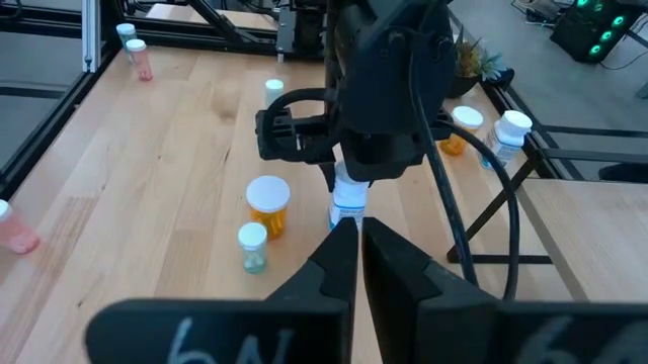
fingertip plane to the white bottle near (349, 191)	21.7 centimeters
the white cap near (268, 190) lateral position vs fingertips	left 6.9 centimeters
forward reach from fingertips to the white cap near (268, 190)	22.3 centimeters
